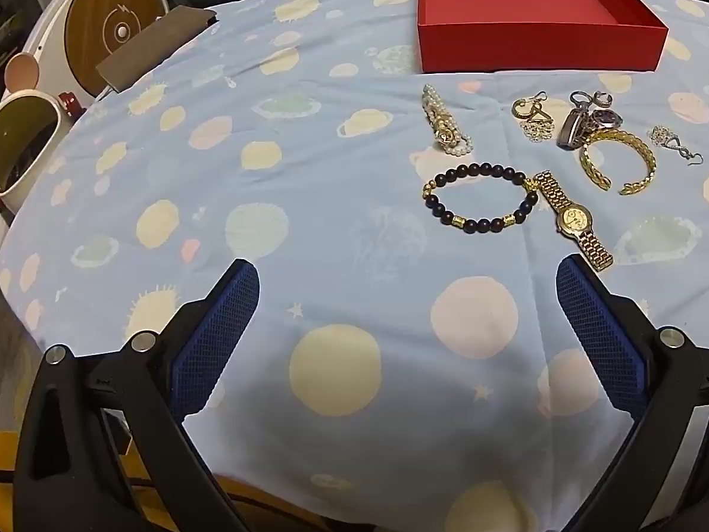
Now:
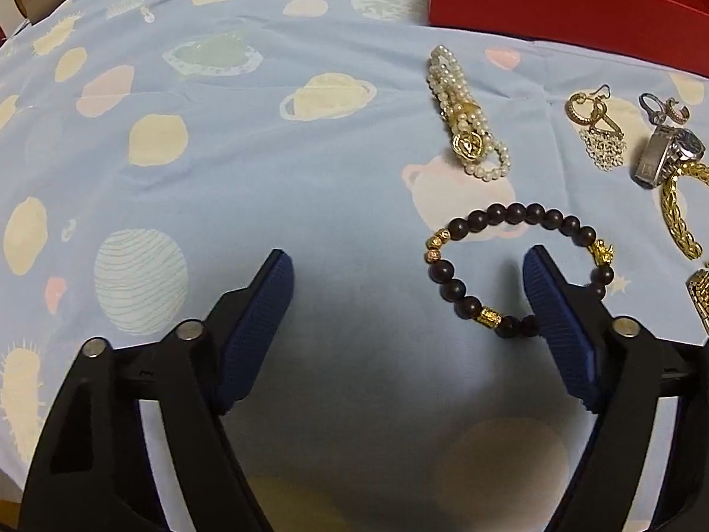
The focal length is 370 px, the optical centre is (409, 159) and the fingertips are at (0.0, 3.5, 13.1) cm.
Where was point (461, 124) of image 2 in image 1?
[440, 126]
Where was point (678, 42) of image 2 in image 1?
[610, 51]
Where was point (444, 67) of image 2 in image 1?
[430, 96]
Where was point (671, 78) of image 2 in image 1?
[599, 78]
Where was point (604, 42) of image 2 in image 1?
[549, 62]
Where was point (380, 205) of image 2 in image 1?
[397, 175]
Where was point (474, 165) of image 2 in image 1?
[450, 148]
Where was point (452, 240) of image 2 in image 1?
[438, 186]
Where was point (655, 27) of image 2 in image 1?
[589, 45]
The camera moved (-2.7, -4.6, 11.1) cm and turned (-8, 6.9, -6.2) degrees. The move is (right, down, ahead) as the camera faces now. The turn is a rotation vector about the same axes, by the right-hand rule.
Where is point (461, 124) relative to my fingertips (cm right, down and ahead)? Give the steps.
Match in image 1: (440, 126)
Lens distortion: small
Without the rotation = (440, 126) rotated by (8, -6.9, 6.2) degrees = (402, 74)
Shift in x = 402 - 461 = -59 px
Pixels from centre = 402 - 409 = -7 px
Depth = (focal length × move right - pixels from centre × move ahead) / shift = (370 × (-2.7) - (-7) × 11.1) / (-59) = (-999 - (-77.7)) / (-59) = -921.3 / (-59) = 15.6 cm
Right of the camera = (x - centre x) × depth / focal length = (461 - 409) × 15.6 / 370 = 2.2 cm
Down from the camera = (y - centre y) × depth / focal length = (124 - 159) × 15.6 / 370 = -1.5 cm
From the fingertips = (right, down, depth) - fingertips = (2.2, -1.5, 15.6) - (0.0, 3.5, 13.1) = (2.2, -5.0, 2.5) cm
Between the fingers? no
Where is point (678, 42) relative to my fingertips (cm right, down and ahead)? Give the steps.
Match in image 1: (610, 51)
Lens distortion: too large to triangulate
Depth ≈ 18.8 cm
Right of the camera ≈ 17.8 cm
Down from the camera ≈ -7.8 cm
From the fingertips = (right, down, depth) - fingertips = (17.8, -7.8, 18.8) - (0.0, 3.5, 13.1) = (17.8, -11.3, 5.7) cm
Between the fingers? no
